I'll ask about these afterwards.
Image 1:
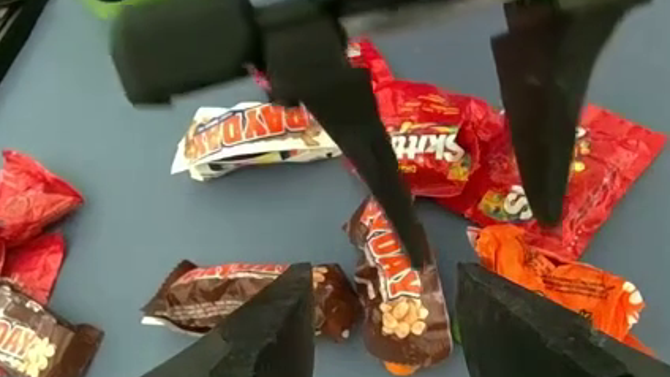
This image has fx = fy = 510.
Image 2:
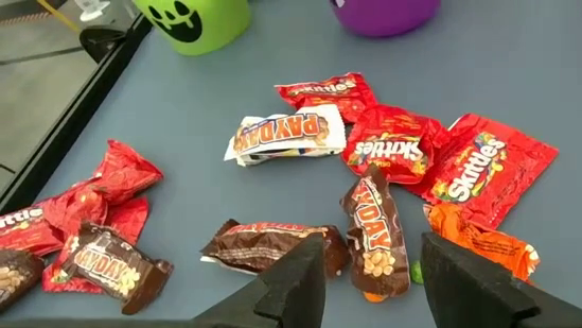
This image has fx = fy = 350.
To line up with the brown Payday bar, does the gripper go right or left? Left.
